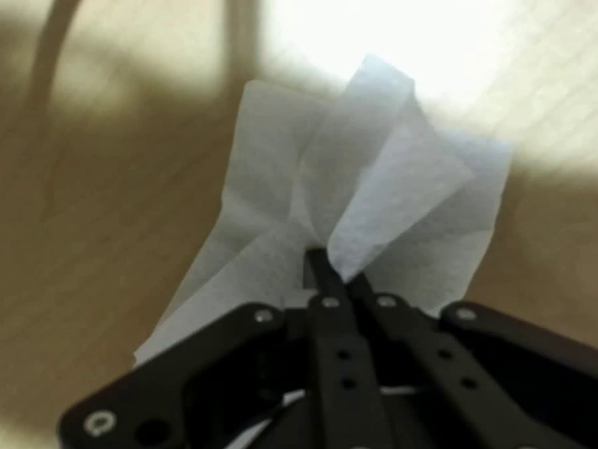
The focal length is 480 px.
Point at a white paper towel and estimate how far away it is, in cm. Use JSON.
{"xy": [371, 185], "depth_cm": 15.8}
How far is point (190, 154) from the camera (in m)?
0.182
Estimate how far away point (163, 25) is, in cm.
17.6
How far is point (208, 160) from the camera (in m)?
0.181
